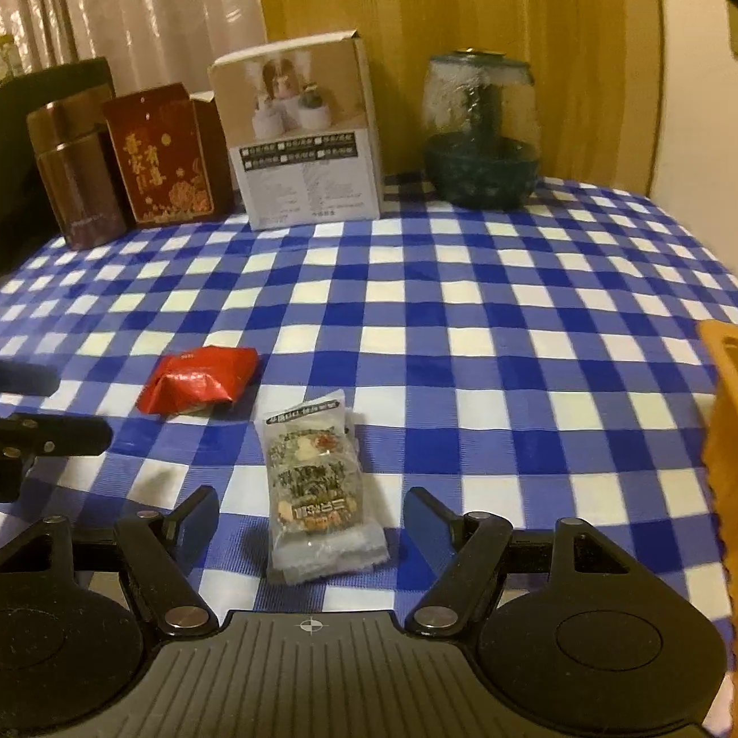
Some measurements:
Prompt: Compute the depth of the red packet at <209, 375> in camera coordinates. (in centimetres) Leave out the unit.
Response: 22.7

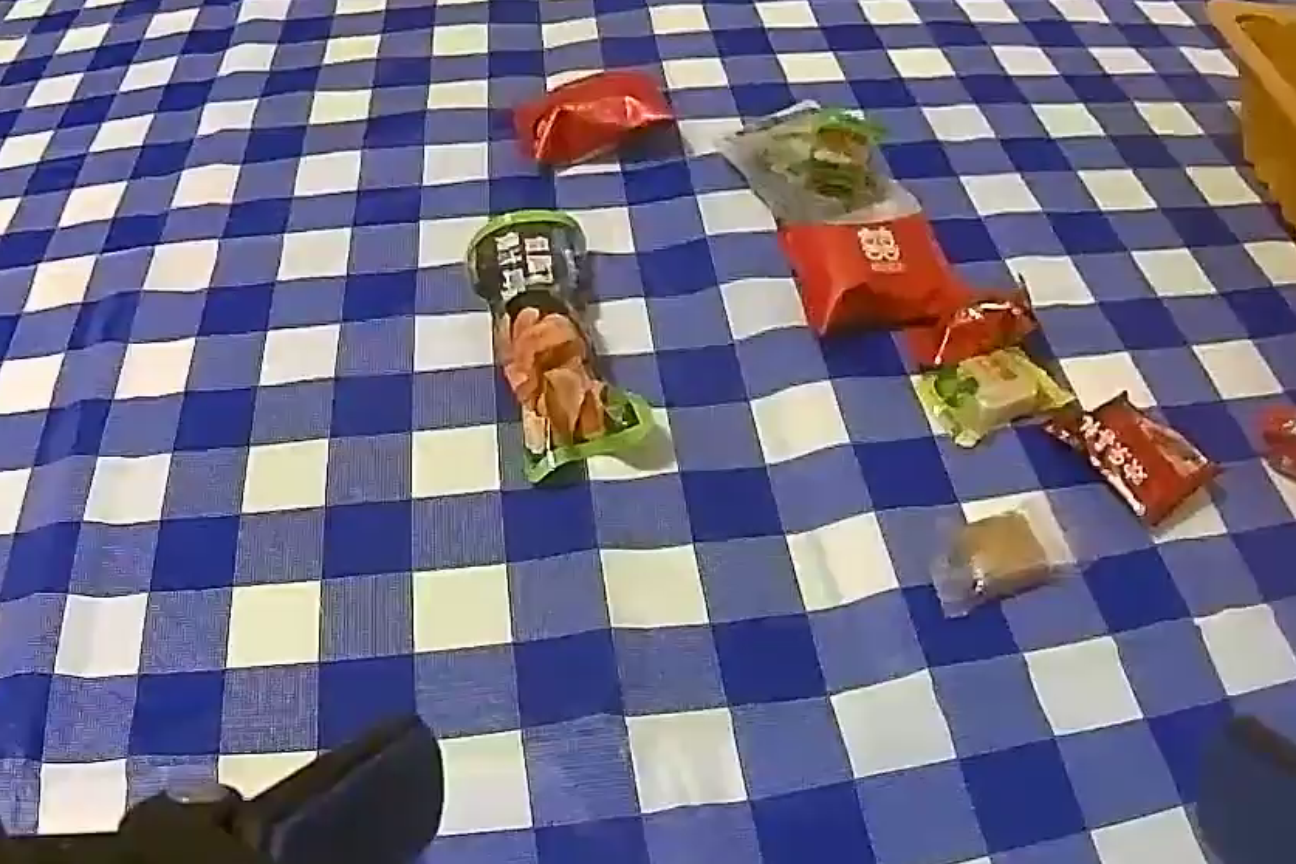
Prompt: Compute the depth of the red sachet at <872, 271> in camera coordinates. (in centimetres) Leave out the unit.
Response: 38.8

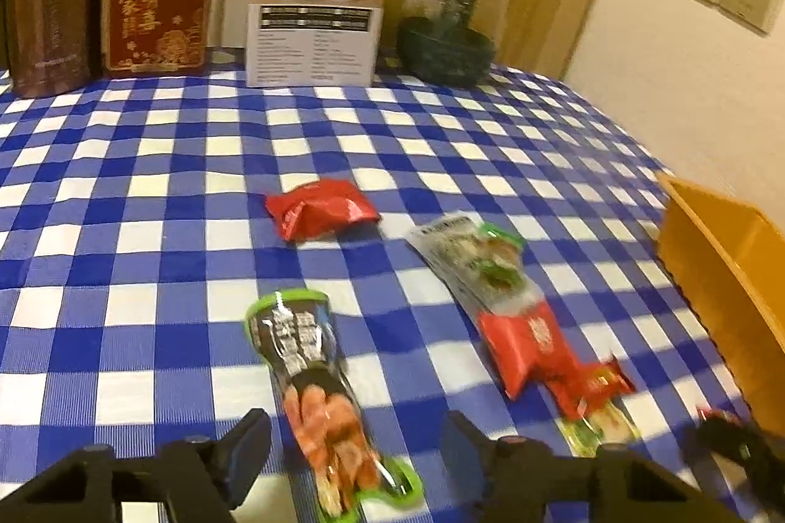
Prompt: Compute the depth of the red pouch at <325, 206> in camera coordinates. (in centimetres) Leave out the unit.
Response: 27.6

